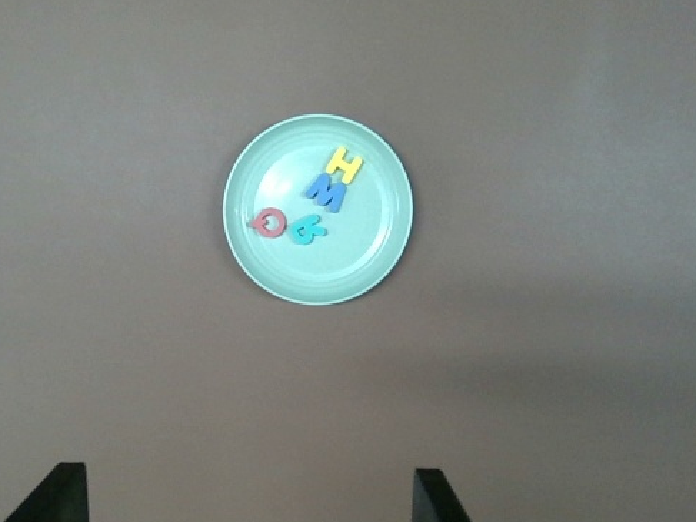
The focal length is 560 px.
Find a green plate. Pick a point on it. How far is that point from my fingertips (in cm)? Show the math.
Where the fingertips would meet: at (251, 496), depth ≈ 16.4 cm
Green plate: at (368, 259), depth ≈ 60.3 cm
Forward = object depth − fingertip depth = 60.3 − 16.4 = 43.9 cm
Right of the fingertips ≈ 9.9 cm
Down from the fingertips ≈ -9.1 cm
Distance = √(forward² + right² + down²) = √(43.9² + 9.9² + (-9.1)²) = 45.9 cm
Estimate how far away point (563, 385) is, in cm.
61.6
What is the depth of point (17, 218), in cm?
63.4
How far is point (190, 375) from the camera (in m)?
0.646
